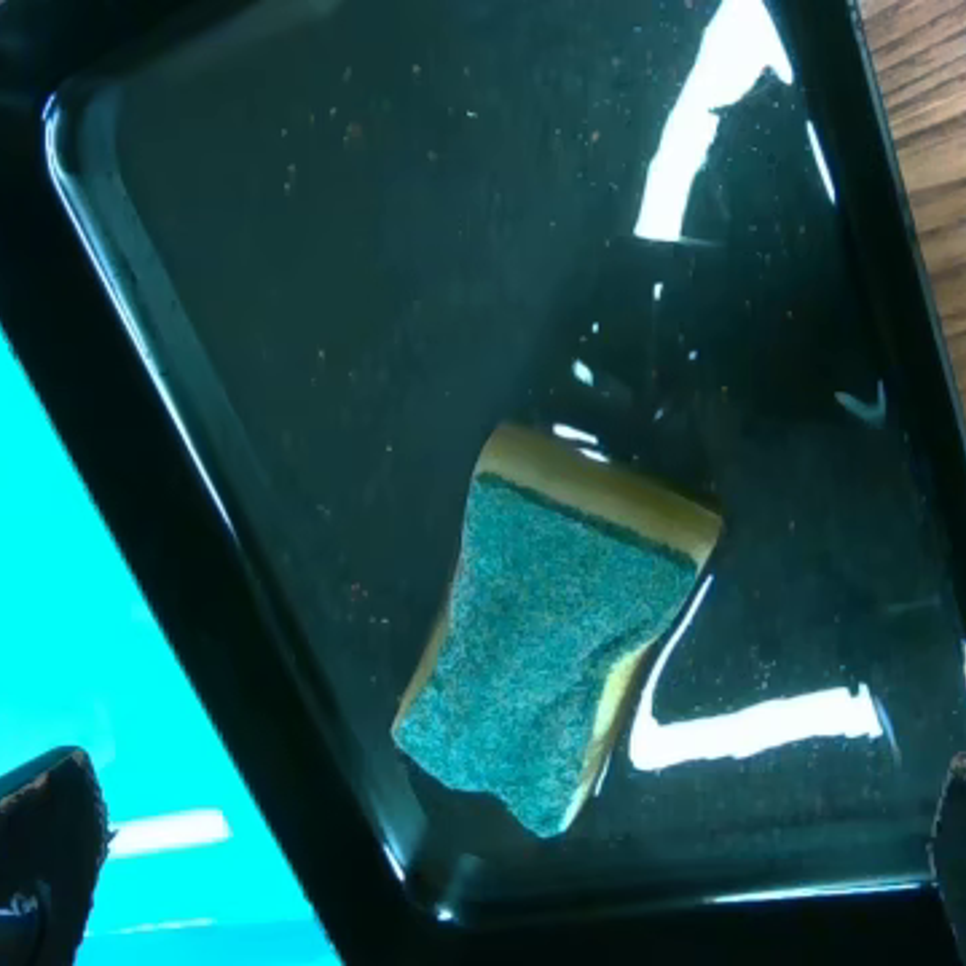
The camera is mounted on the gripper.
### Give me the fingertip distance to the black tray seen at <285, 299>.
0.157 meters

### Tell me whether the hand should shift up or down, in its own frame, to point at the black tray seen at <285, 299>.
up

